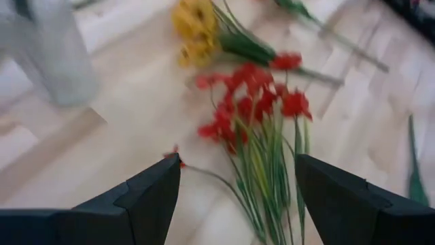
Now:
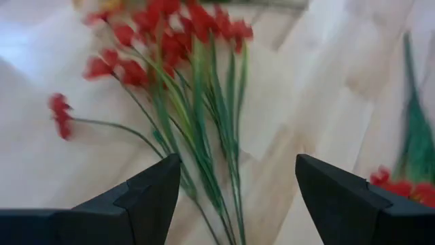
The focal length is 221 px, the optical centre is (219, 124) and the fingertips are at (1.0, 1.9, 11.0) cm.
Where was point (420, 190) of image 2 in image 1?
out of view
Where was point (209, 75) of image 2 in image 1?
[280, 137]
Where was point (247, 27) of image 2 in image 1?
[306, 100]
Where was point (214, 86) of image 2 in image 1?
[283, 146]
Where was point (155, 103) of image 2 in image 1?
[242, 157]
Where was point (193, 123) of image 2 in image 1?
[267, 176]
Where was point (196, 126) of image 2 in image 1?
[269, 180]
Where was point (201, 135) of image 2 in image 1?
[273, 188]
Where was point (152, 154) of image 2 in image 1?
[234, 199]
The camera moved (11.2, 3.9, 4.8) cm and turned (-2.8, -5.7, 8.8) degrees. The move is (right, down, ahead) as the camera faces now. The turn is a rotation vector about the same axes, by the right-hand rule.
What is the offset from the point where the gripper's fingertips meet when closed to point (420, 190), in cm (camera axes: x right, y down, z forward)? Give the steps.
In image 1: out of view, so can't triangulate
Estimated depth ≈ 17.1 cm
Right of the camera ≈ 15.8 cm
Down from the camera ≈ 5.2 cm
From the fingertips = (right, down, depth) - fingertips = (15.8, 5.2, 17.1) - (1.0, 1.9, 11.0) = (14.8, 3.3, 6.1) cm
Would closing now pinch that exact spot? no
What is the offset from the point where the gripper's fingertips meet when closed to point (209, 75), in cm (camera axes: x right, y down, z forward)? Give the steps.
In image 1: (280, 137)
Lens distortion: small
Corrected for the turn = (280, 137) rotated by (2.8, 5.7, -8.8) degrees = (305, 115)
Parallax in x = 305 - 209 = 96 px
Pixels from centre = 305 - 219 = 86 px
Depth = (focal length × move right - pixels from centre × move ahead) / parallax = (221 × 11.2 - 86 × 4.8) / 96 = (2475.2 - 412.8) / 96 = 2062.4 / 96 = 21.5 cm
Right of the camera = (x - centre x) × depth / focal length = (209 - 219) × 21.5 / 221 = -1.0 cm
Down from the camera = (y - centre y) × depth / focal length = (75 - 124) × 21.5 / 221 = -4.8 cm
From the fingertips = (right, down, depth) - fingertips = (-1.0, -4.8, 21.5) - (1.0, 1.9, 11.0) = (-2.0, -6.7, 10.5) cm
Would closing now pinch that exact spot? no
